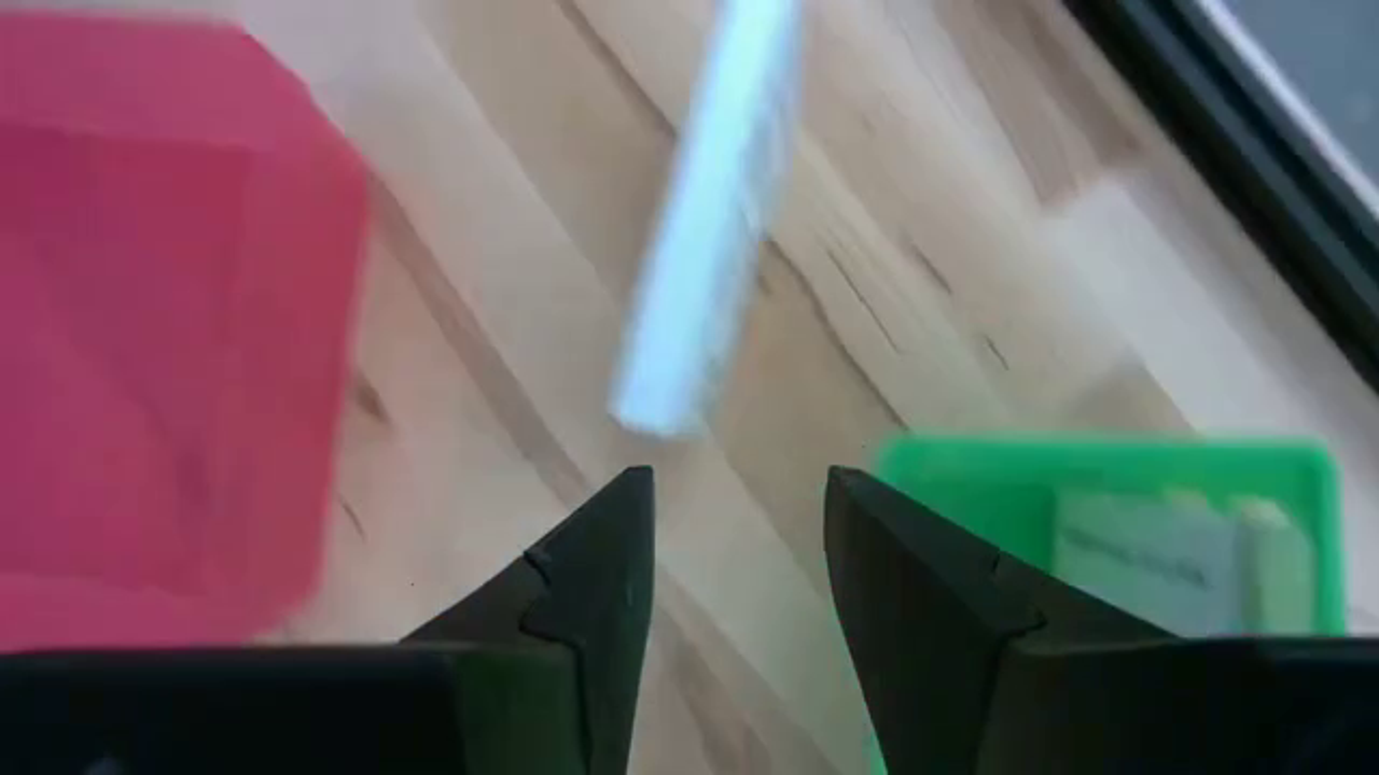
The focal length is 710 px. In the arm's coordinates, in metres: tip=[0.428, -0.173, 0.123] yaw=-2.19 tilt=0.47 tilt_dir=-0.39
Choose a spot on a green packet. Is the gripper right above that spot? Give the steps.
Green packet: at (1166, 537)
Spot straight below the gripper: (760, 478)
Offset right in the picture ≈ 0.096 m
Offset up in the picture ≈ -0.012 m
Picture right, in the arm's axes = (cos(yaw), sin(yaw)) = (cos(-2.19), sin(-2.19)) = (-0.580, -0.814)
Picture up, in the arm's axes = (-sin(yaw), cos(yaw)) = (0.814, -0.580)
Move = offset right × picture right + offset up × picture up = 0.096 × (-0.580, -0.814) + (-0.012) × (0.814, -0.580) = (-0.065, -0.071) m
Goal = tip + move = (0.428, -0.173) + (-0.065, -0.071) = (0.363, -0.244) m
Length of the move = √((-0.065)² + (-0.071)²) = 0.096 m
Lined up (within 0.02 m)? 0.096 ≥ 0.02, so no
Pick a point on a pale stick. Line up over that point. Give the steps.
Pale stick: at (701, 216)
Spot straight below the gripper: (760, 478)
Offset right in the picture ≈ -0.012 m
Offset up in the picture ≈ 0.060 m
Picture right, in the arm's axes = (cos(yaw), sin(yaw)) = (cos(-2.19), sin(-2.19)) = (-0.580, -0.814)
Picture up, in the arm's axes = (-sin(yaw), cos(yaw)) = (0.814, -0.580)
Move = offset right × picture right + offset up × picture up = -0.012 × (-0.580, -0.814) + 0.060 × (0.814, -0.580) = (0.056, -0.025) m
Goal = tip + move = (0.428, -0.173) + (0.056, -0.025) = (0.484, -0.198) m
Length of the move = √(0.056² + (-0.025)²) = 0.061 m
Lined up before the move (within 0.02 m)? 0.061 ≥ 0.02, so no
